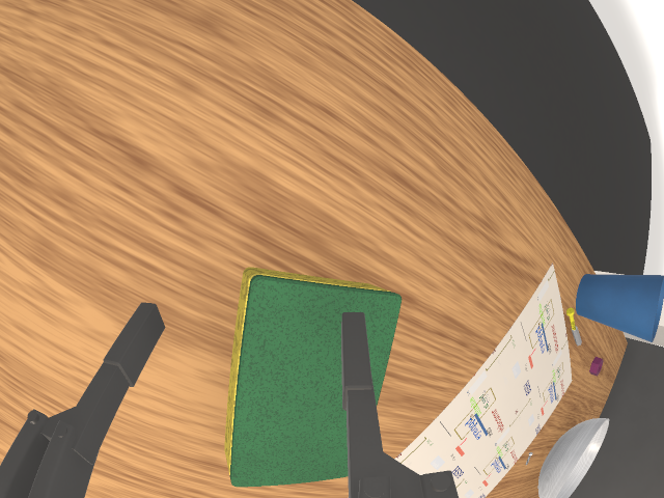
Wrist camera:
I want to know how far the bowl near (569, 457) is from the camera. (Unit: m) That's 0.267 meters.
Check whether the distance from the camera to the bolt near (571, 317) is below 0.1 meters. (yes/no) No
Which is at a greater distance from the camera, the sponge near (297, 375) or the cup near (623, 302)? The cup is further away.
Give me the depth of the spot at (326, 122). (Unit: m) Looks like 0.147 meters.
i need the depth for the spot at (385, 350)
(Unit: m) 0.135 meters, roughly.
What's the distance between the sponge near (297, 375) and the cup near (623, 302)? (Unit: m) That's roughly 0.327 meters.
